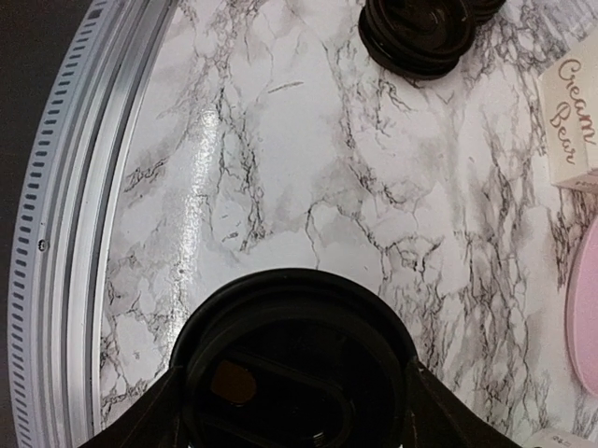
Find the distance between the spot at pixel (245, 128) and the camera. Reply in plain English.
From the viewpoint of this photo, the spot at pixel (245, 128) is 236 millimetres away.
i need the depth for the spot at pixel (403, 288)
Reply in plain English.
The camera sees the spot at pixel (403, 288) at a depth of 217 millimetres.
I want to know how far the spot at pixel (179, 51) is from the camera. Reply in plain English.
Looking through the camera, the spot at pixel (179, 51) is about 248 millimetres away.
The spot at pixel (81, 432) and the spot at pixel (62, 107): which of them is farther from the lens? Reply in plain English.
Of the spot at pixel (81, 432) and the spot at pixel (62, 107), the more distant from the viewpoint is the spot at pixel (62, 107).
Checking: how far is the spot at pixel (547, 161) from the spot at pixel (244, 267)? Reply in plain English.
The spot at pixel (547, 161) and the spot at pixel (244, 267) sit about 280 millimetres from each other.
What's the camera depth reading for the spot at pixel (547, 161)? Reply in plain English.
From the viewpoint of this photo, the spot at pixel (547, 161) is 226 millimetres away.
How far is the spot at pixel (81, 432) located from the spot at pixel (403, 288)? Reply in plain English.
In the real scene, the spot at pixel (81, 432) and the spot at pixel (403, 288) are separated by 309 millimetres, point to point.
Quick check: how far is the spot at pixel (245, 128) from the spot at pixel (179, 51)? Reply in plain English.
The actual distance between the spot at pixel (245, 128) and the spot at pixel (179, 51) is close to 104 millimetres.
